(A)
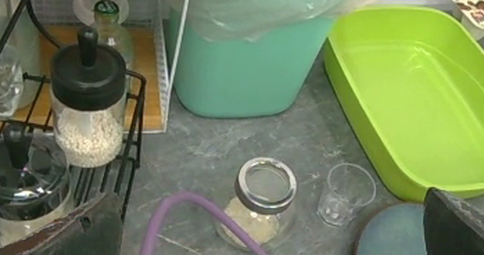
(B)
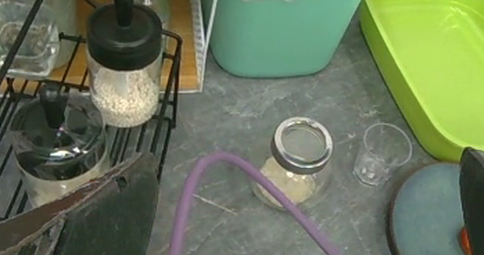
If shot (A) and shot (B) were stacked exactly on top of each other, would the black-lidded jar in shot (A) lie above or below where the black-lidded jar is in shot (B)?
below

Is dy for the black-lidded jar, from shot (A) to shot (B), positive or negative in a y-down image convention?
negative

